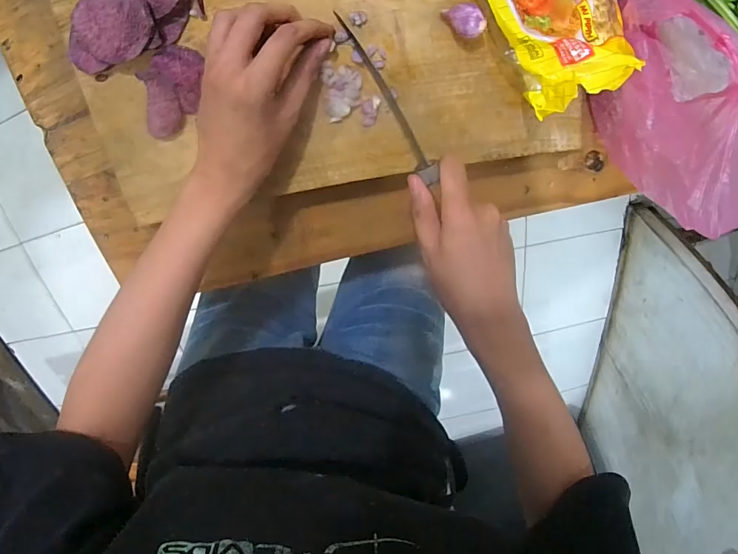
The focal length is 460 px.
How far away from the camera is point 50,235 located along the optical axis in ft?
4.06

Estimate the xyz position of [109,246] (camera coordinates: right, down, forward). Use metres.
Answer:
(-0.262, -0.032, 0.409)

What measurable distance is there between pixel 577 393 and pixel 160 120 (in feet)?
6.46

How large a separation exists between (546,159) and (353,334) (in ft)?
0.97

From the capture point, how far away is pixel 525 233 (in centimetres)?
132.9

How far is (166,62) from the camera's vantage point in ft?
0.90

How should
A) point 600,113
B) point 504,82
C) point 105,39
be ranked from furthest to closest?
point 600,113, point 504,82, point 105,39

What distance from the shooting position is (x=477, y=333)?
0.34m

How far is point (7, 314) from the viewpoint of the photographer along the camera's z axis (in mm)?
1315

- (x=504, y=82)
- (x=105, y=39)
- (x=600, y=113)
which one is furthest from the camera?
(x=600, y=113)

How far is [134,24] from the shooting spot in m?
0.24

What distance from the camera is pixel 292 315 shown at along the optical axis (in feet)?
1.91

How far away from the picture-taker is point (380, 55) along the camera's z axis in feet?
1.00

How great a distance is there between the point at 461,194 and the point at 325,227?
0.14m

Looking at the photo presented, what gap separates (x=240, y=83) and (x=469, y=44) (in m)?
0.17

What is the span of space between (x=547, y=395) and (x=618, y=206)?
51.15 inches

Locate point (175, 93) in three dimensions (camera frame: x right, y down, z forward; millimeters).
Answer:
(-137, -135, 291)

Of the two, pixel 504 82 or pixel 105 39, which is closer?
pixel 105 39

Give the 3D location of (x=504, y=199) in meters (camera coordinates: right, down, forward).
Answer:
(0.134, -0.075, 0.427)

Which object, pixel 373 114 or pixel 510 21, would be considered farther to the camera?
pixel 373 114

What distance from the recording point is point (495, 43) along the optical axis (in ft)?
1.00

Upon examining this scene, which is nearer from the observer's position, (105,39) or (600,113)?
(105,39)

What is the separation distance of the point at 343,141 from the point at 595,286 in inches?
57.85
